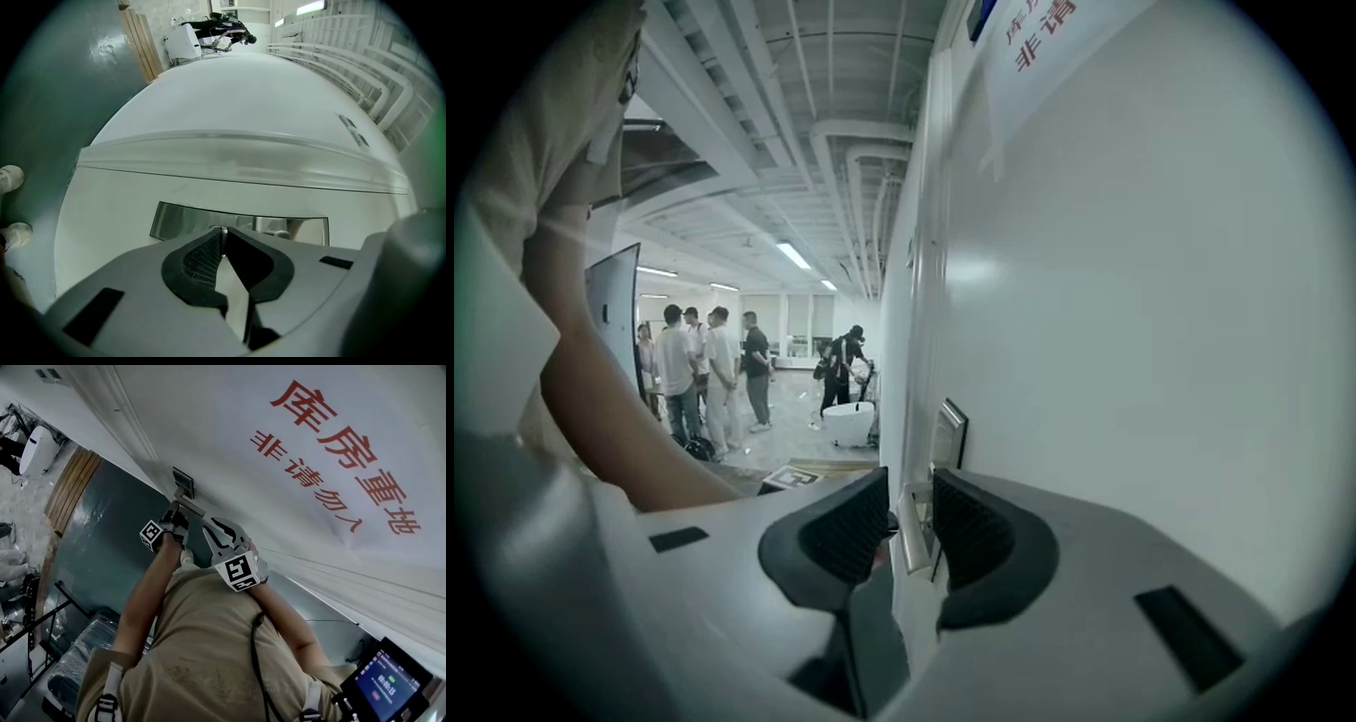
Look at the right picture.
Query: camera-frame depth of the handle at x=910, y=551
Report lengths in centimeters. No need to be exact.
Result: 18
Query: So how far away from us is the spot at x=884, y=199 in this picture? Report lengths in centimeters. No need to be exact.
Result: 146
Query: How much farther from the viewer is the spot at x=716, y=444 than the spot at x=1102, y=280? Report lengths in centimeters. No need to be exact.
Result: 176
